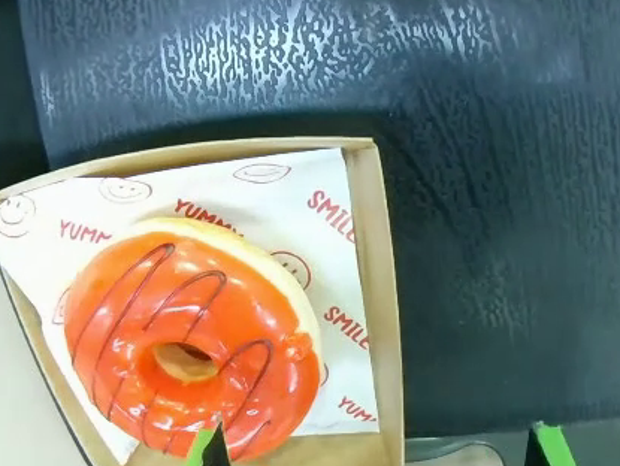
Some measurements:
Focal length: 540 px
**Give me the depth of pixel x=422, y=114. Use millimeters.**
165 millimeters

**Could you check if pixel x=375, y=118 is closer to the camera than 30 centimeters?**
yep

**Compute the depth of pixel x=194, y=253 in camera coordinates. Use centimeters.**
15.0 centimeters

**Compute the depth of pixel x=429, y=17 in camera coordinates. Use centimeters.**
15.3 centimeters

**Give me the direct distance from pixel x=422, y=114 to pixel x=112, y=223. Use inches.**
4.0 inches

